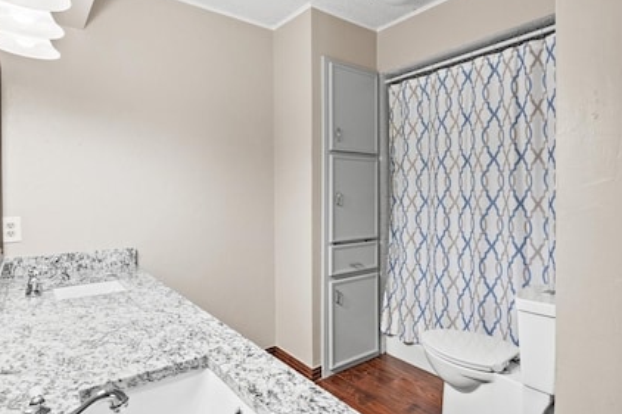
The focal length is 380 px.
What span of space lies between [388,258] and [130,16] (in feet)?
7.25

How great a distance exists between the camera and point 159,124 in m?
2.31

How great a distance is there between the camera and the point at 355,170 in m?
2.64

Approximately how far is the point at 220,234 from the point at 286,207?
1.56 ft

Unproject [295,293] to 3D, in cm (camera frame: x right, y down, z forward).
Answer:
(-9, 59, 262)

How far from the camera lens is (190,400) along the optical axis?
0.95 m

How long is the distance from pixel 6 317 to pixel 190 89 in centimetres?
157

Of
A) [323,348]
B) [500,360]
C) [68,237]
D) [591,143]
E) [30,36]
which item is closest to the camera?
[591,143]

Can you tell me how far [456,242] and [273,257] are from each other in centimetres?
127

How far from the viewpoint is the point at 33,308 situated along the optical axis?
1.40 meters

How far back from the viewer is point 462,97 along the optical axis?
225 centimetres

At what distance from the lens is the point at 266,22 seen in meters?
2.69

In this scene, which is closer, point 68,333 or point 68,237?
point 68,333

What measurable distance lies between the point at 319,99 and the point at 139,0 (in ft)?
3.78

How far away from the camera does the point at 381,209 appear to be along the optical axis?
280 cm

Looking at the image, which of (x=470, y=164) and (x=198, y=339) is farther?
(x=470, y=164)

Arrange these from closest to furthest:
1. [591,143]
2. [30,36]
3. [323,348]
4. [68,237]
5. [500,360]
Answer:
[591,143]
[30,36]
[500,360]
[68,237]
[323,348]

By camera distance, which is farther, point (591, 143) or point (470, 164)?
point (470, 164)

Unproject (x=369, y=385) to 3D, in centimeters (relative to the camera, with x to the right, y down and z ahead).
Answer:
(38, 112, 240)

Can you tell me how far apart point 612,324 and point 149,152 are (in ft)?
7.40

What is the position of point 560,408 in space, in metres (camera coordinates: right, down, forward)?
(0.75, 0.61, 1.09)

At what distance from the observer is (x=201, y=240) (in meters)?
2.47

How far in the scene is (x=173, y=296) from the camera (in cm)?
153
